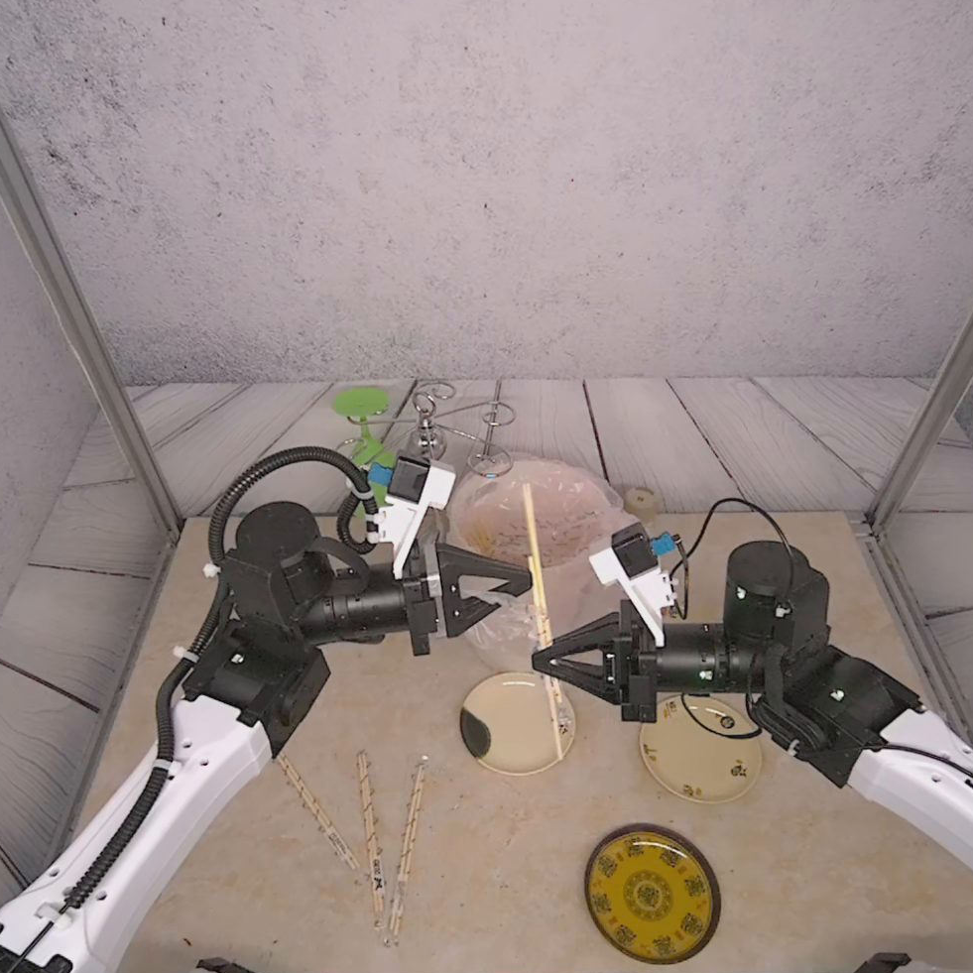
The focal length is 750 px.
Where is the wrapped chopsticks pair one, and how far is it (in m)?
(296, 778), 0.939 m
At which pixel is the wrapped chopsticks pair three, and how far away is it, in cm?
(392, 928), 82.3 cm
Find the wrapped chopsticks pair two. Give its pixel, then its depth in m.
(368, 817), 0.907 m
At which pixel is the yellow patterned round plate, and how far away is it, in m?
(653, 893), 0.850 m
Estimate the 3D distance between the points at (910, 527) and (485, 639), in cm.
78.7
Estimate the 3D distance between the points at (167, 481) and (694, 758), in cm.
90.6
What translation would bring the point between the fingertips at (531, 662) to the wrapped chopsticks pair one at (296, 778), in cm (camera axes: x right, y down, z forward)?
-27.6, 18.2, 30.5
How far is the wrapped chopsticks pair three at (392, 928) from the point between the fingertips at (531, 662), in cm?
39.3
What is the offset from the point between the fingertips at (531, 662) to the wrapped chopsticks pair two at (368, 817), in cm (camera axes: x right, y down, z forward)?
-18.1, 22.1, 27.3
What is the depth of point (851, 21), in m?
0.760
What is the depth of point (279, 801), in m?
0.924
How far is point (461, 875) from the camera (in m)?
0.865
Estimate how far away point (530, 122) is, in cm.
83.1
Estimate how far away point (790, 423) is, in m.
1.136
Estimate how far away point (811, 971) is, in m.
0.799
